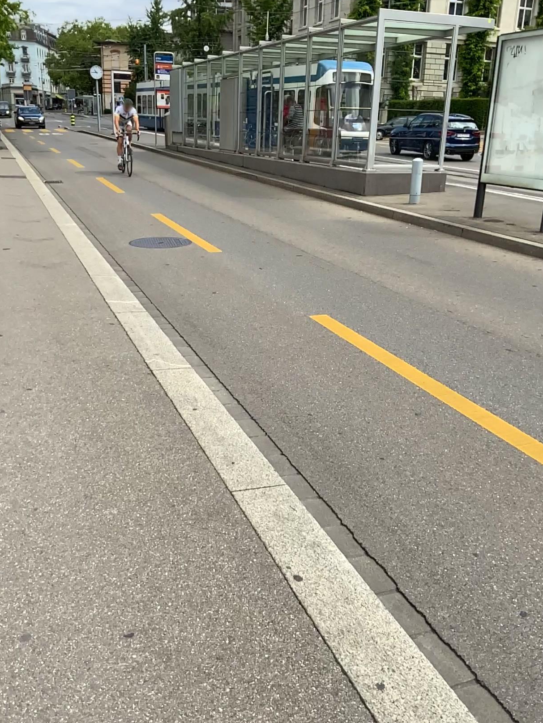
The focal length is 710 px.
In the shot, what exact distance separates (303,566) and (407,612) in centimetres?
37

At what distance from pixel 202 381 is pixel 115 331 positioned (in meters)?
0.99

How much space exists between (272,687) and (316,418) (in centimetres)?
204

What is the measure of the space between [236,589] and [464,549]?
93 centimetres

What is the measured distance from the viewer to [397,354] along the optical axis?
4.78 meters

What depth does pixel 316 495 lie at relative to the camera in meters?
3.02

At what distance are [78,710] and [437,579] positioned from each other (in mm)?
1297

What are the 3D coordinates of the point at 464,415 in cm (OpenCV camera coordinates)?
(103, 29, 383)

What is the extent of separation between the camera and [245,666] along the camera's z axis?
1.90 meters

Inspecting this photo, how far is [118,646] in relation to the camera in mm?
1934

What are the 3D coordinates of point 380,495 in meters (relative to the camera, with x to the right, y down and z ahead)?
(0.46, 0.57, 3.02)

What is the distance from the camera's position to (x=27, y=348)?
431cm

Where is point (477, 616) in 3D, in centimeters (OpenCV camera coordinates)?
(67, 82, 228)

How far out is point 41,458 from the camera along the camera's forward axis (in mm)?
2957

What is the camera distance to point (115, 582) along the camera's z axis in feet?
7.21

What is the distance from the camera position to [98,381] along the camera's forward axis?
387 cm

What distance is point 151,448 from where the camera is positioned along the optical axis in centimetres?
313
